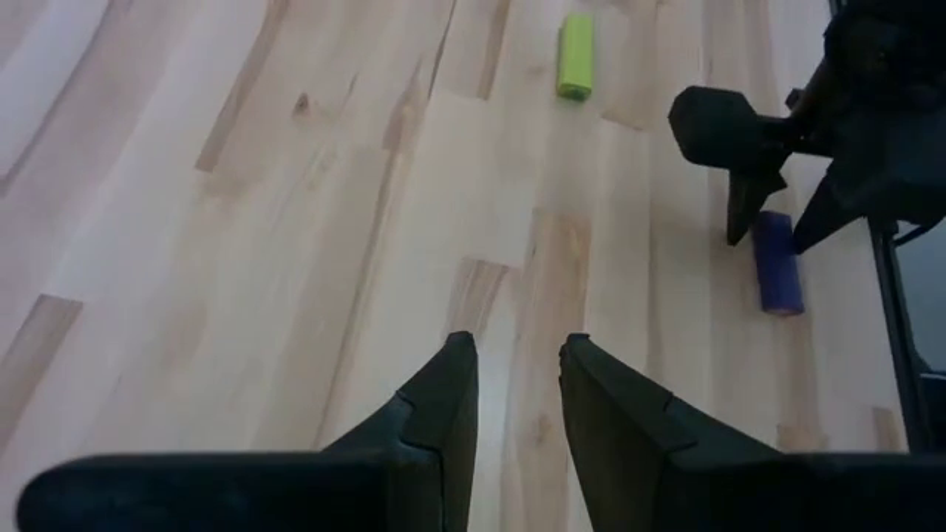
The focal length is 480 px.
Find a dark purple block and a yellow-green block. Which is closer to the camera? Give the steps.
Dark purple block: pixel (776, 263), depth ≈ 33.7 cm
Yellow-green block: pixel (577, 37), depth ≈ 38.2 cm
Depths: 33.7 < 38.2
Closer: dark purple block
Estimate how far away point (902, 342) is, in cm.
34.5
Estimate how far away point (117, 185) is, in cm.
28.9
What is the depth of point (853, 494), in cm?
3.6
